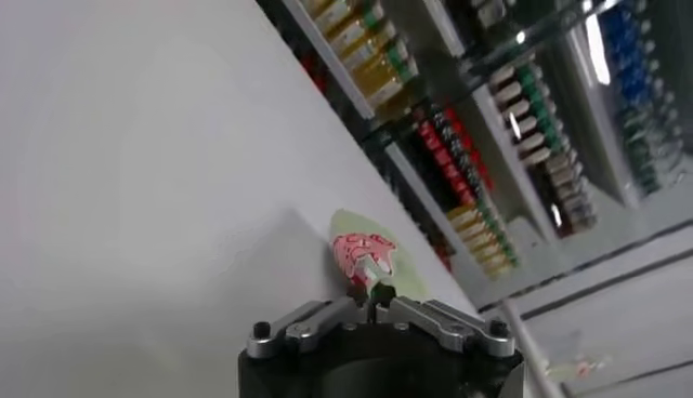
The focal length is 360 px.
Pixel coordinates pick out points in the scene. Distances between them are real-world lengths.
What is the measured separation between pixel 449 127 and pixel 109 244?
1293 mm

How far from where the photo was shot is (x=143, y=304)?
0.477 feet

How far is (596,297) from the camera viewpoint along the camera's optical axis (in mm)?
2635

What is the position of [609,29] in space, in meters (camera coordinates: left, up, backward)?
(-0.879, 0.586, -1.185)

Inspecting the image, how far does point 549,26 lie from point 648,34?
505mm

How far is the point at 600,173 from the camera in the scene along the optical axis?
5.188 feet

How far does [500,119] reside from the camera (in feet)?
4.209

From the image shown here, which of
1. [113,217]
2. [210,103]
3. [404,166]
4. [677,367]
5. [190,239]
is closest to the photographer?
[113,217]

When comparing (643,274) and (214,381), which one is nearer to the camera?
(214,381)

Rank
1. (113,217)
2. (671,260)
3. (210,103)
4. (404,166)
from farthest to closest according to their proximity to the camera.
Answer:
1. (671,260)
2. (404,166)
3. (210,103)
4. (113,217)

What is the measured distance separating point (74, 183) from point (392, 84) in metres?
1.178

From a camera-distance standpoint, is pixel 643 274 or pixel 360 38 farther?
pixel 643 274

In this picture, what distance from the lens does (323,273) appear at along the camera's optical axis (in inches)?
11.16

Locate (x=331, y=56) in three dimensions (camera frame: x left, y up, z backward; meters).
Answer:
(0.047, 0.470, -1.131)

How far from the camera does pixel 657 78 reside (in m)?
1.283

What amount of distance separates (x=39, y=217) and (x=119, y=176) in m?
0.041

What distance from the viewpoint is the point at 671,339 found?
2.839 m

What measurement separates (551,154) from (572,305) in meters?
1.853

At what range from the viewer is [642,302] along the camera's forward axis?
8.688ft

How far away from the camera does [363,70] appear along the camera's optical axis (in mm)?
1199

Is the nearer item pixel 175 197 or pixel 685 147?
pixel 175 197

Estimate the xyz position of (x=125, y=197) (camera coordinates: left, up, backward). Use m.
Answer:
(0.100, 0.003, -0.160)

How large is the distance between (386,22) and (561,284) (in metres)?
2.339
